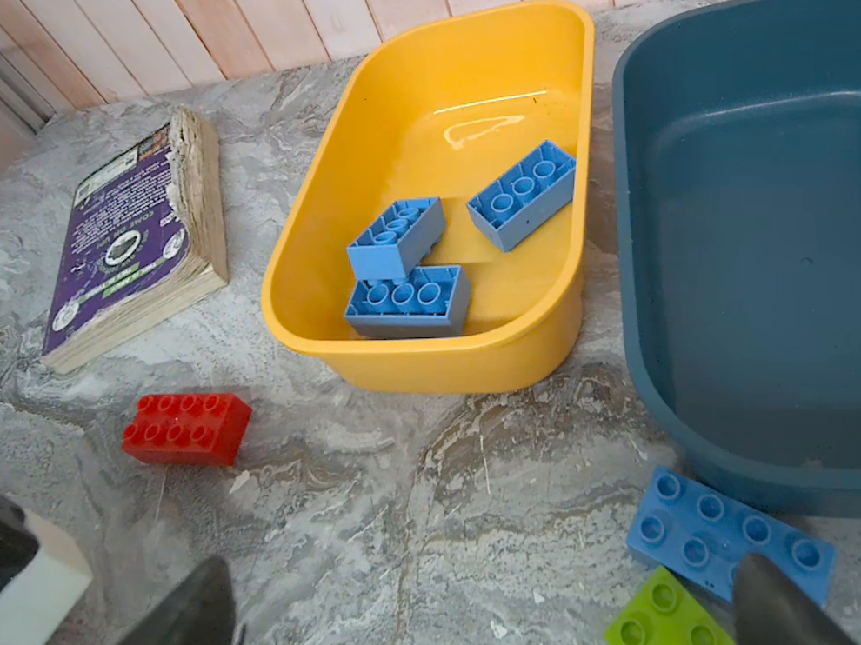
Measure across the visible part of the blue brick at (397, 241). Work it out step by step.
Actual size ≈ 6.5 cm
Edges: (360, 280), (439, 198)
Size in the image = √((439 - 360)² + (280 - 198)²) = 114 px
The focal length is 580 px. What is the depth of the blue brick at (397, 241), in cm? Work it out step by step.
Depth = focal length · actual size / size in the image = 580 · 6.5 / 114 = 33.1 cm
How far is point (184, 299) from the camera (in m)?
0.401
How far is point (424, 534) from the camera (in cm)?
26.2
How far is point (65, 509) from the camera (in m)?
0.334
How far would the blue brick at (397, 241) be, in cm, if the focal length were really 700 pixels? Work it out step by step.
Depth = focal length · actual size / size in the image = 700 · 6.5 / 114 = 39.9 cm
